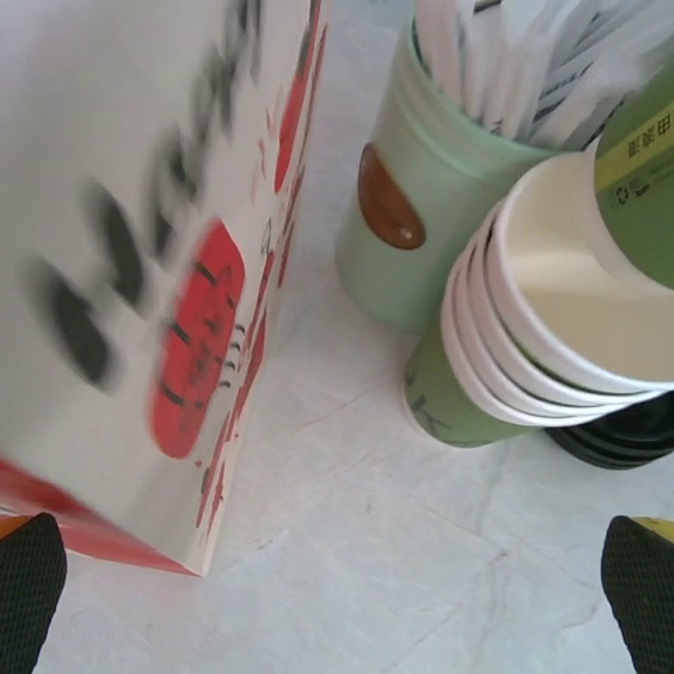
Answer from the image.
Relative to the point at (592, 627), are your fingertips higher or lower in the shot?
higher
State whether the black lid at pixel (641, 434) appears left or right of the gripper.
right
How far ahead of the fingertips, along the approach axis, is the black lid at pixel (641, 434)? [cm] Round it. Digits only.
16
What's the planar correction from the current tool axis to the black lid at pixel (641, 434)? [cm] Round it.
right by 16, down by 9
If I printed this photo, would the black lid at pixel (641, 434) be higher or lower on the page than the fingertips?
higher
